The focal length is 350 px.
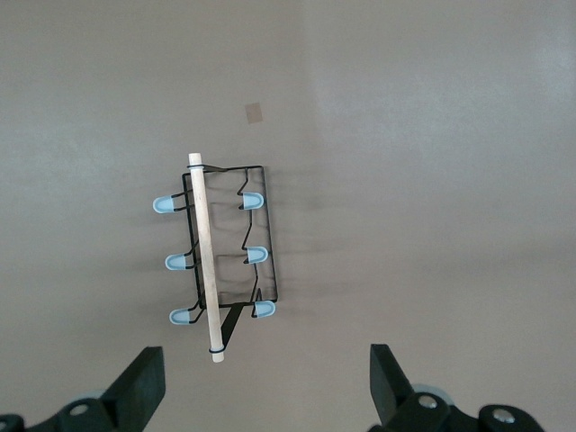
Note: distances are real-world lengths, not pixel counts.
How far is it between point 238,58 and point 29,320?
0.57 m

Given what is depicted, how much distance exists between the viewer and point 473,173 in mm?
565

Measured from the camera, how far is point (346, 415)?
0.61 metres

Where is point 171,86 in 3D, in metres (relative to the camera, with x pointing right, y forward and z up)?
(-0.190, 0.552, 0.212)

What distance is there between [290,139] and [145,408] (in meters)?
0.48

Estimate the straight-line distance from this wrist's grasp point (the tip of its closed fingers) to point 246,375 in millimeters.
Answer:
496

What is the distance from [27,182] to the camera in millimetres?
572

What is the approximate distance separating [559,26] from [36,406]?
1.08 m

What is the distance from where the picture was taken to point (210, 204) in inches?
22.60

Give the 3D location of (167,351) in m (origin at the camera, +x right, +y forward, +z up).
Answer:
(-0.214, 0.604, -0.229)

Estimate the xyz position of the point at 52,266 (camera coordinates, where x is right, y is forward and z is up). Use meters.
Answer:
(-0.405, 0.588, -0.080)

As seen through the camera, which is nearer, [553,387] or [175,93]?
[175,93]

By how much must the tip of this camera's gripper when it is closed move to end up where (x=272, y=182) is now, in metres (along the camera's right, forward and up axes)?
(-0.020, 0.405, 0.123)

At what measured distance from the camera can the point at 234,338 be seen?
60.0cm

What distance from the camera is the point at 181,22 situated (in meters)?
0.54

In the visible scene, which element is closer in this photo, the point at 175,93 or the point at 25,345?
the point at 175,93

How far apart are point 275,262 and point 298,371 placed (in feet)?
0.65

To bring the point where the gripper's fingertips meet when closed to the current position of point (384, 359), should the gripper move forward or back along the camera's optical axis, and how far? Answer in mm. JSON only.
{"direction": "back", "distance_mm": 32}

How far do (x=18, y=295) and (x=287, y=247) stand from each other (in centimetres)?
47.1

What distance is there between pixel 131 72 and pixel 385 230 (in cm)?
48.2

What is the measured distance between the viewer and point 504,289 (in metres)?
0.59

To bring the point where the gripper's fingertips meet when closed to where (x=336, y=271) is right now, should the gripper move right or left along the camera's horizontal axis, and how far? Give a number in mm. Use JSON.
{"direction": "right", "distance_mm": 86}

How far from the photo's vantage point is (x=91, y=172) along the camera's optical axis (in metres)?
0.57

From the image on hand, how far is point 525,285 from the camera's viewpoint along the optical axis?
58.5 centimetres

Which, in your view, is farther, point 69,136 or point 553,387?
point 553,387
